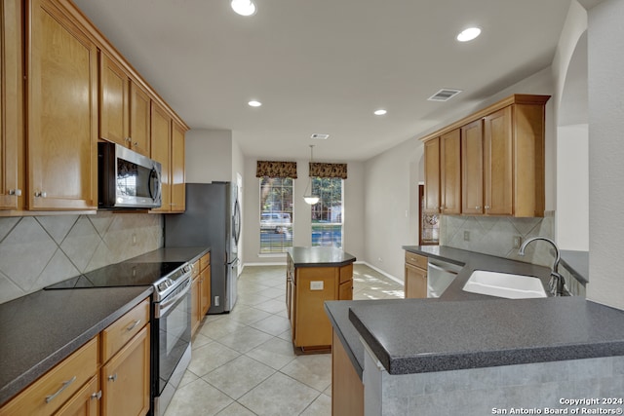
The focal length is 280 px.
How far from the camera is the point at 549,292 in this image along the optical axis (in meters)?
1.69

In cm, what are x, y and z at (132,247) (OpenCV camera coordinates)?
(-181, 40, 286)

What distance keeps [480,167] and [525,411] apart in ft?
8.23

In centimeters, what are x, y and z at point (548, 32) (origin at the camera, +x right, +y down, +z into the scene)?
(157, -117, 188)

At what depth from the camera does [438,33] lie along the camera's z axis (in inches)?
74.2

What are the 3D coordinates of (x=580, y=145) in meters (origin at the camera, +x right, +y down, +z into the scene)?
(2.03, -0.47, 2.14)

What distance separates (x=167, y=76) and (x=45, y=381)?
2407 millimetres

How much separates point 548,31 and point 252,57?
6.75ft

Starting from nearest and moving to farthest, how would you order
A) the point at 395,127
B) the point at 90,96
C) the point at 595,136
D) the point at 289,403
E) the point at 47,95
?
1. the point at 595,136
2. the point at 47,95
3. the point at 90,96
4. the point at 289,403
5. the point at 395,127

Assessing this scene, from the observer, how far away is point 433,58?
221 cm

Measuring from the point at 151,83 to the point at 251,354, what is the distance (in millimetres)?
2763

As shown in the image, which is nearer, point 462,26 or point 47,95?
point 47,95

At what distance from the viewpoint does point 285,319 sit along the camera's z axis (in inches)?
142

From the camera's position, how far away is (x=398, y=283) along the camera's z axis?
530 cm

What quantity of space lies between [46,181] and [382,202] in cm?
544

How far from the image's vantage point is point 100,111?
71.8 inches

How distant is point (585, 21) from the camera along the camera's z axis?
1472 millimetres

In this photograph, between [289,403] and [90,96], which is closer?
[90,96]

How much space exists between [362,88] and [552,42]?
1.42 metres

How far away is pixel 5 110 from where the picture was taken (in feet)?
3.76

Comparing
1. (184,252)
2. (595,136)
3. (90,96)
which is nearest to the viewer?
(595,136)

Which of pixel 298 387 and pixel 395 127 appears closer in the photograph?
pixel 298 387

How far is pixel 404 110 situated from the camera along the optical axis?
11.2ft
